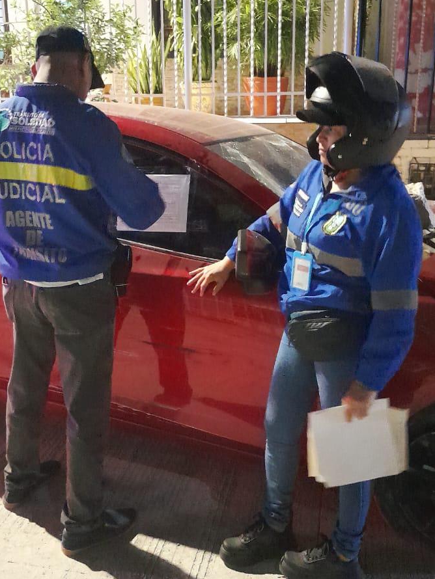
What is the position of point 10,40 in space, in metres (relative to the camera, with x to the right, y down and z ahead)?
(-2.04, -2.46, 6.08)

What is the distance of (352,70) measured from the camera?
177 cm

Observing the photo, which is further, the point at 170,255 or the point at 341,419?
the point at 170,255

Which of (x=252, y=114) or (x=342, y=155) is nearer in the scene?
(x=342, y=155)

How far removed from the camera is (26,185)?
79.7 inches

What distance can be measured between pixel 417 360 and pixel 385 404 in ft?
1.05

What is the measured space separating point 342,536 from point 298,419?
1.40 feet

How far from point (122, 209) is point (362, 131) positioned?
78 centimetres

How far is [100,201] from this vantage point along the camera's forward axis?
6.83 feet

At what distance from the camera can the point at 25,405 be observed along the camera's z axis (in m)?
2.41

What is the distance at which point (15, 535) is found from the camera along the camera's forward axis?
2456mm

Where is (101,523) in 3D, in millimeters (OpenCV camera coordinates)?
(-429, 861, 2370)

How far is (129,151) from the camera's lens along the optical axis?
251 cm

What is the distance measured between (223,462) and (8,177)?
159cm

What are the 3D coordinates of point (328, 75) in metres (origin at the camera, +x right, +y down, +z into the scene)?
(0.32, -0.61, 1.78)

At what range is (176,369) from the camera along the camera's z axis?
2.43 meters

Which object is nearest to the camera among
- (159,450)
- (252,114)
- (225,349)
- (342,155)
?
(342,155)

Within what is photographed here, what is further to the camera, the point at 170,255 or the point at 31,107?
the point at 170,255

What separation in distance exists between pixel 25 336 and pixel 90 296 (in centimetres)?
34

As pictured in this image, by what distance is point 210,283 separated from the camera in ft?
7.38

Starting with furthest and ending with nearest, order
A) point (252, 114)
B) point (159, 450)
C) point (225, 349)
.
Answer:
1. point (252, 114)
2. point (159, 450)
3. point (225, 349)

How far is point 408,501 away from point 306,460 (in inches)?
15.2

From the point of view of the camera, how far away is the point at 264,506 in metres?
2.28
